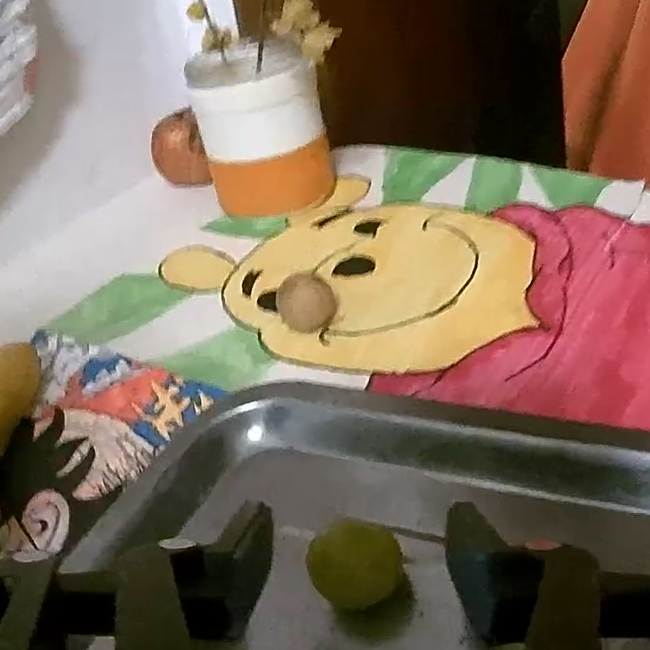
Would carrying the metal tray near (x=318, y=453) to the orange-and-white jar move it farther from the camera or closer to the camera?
Farther
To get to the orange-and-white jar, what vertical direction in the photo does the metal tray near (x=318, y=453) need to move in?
Up
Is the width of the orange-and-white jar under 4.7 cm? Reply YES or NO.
NO
